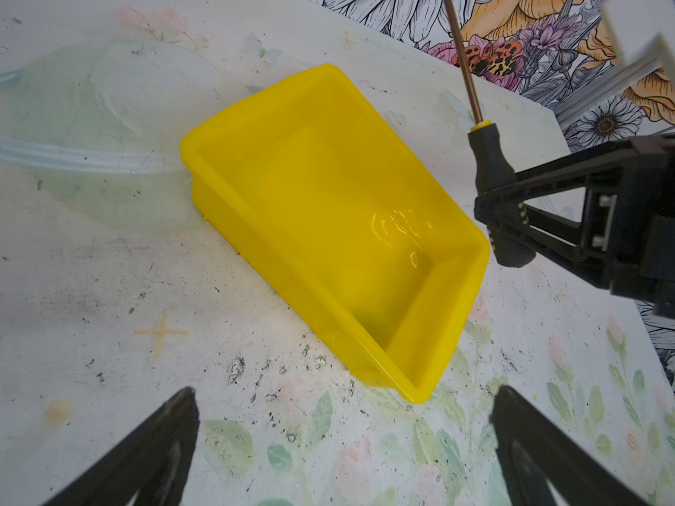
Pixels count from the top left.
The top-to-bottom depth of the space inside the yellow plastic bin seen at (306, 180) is 72 mm.
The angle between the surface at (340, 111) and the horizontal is 87 degrees.
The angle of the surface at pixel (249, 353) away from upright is 90 degrees.
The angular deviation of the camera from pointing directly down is 32 degrees.
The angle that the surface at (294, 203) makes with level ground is 1 degree.
